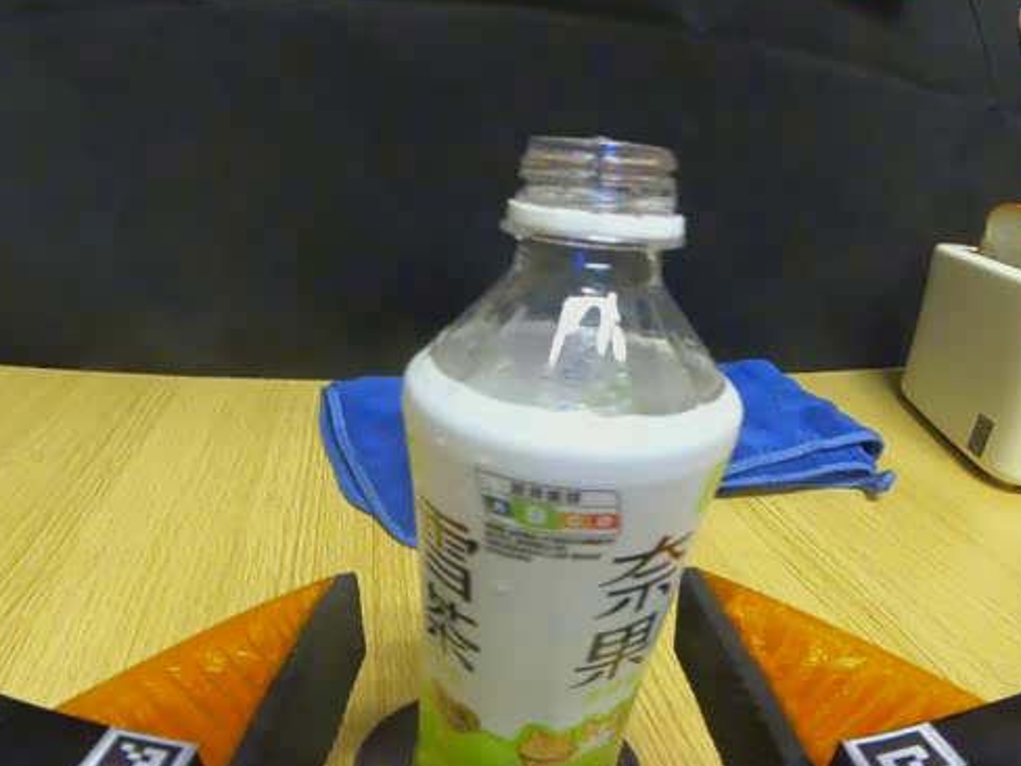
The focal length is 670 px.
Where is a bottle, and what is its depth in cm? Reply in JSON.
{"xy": [565, 392], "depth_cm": 10.4}
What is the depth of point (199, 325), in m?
0.492
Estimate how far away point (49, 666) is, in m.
0.190
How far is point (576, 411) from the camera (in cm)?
10.2
